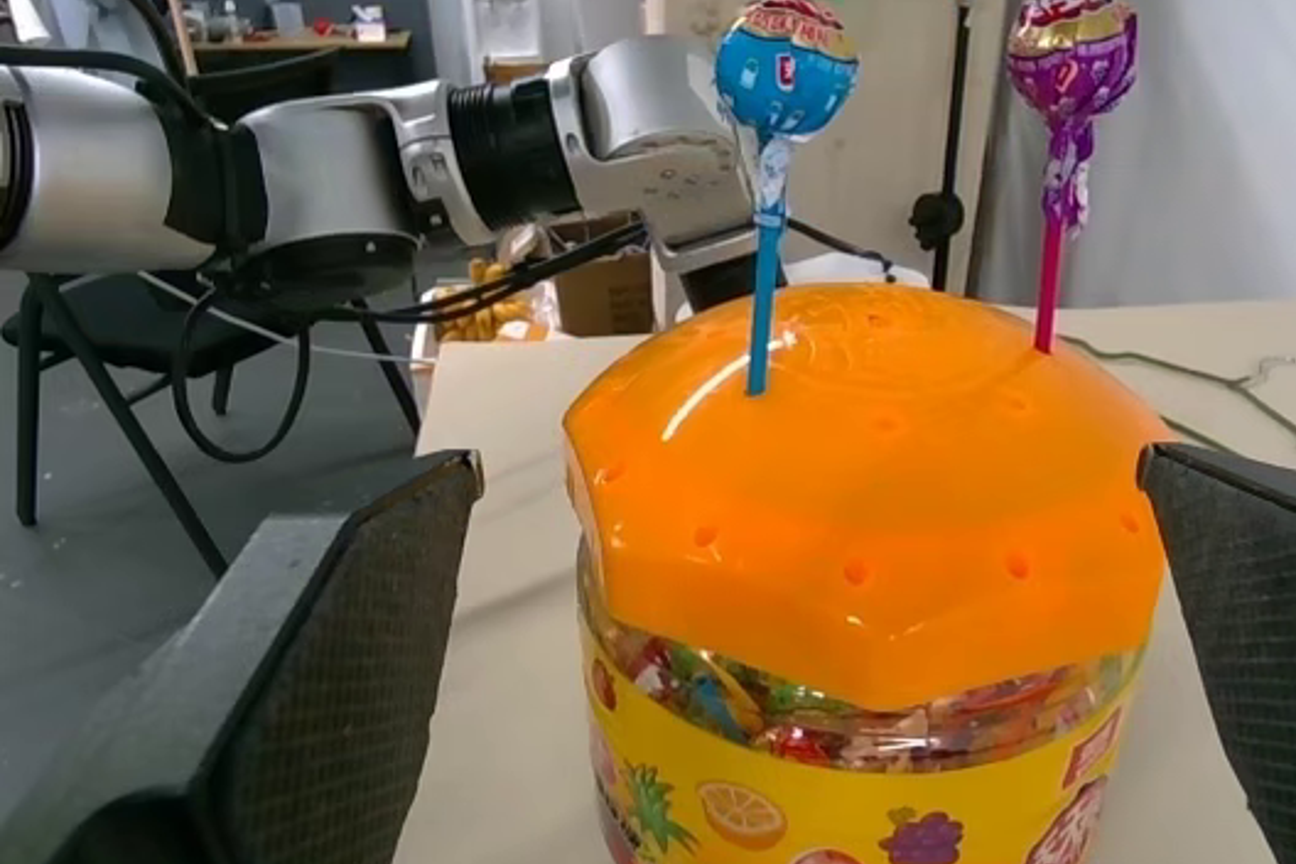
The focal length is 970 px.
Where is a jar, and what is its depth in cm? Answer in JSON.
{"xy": [870, 582], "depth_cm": 17.4}
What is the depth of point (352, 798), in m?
0.071
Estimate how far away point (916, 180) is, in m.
1.172
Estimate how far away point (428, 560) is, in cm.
8.9
